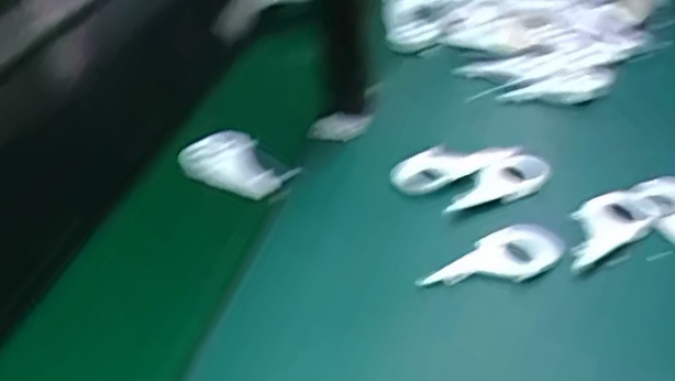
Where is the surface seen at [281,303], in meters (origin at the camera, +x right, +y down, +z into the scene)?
(-0.053, 0.107, 0.658)

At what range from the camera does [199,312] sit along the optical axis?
2.287 feet

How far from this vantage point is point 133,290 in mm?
706

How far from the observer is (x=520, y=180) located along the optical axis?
22.57 inches

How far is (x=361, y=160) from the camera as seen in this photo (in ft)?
1.900

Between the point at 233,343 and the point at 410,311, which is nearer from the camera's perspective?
the point at 410,311

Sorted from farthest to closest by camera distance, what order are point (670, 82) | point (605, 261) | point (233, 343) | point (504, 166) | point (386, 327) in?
point (670, 82) > point (233, 343) > point (386, 327) > point (504, 166) > point (605, 261)

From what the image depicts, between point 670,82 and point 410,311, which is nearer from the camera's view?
point 410,311

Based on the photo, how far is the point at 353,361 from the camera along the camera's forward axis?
66.3 cm

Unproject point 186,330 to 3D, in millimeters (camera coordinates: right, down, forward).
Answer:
(-155, 144, 710)

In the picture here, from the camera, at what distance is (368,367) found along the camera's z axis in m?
0.662

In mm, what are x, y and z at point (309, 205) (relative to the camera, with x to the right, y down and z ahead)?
(-24, 12, 583)

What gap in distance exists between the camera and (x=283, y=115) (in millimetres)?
715

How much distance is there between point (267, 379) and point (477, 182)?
301 mm

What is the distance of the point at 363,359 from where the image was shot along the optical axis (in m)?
0.659

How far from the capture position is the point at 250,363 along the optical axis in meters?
0.702

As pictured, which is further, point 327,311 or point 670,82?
point 670,82

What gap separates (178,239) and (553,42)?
16.78 inches

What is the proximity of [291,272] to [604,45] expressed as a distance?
39.8cm

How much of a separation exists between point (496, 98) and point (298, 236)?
0.229m

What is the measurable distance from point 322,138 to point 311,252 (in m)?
0.109

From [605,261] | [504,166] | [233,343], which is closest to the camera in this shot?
[605,261]

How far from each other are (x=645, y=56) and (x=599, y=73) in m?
0.082
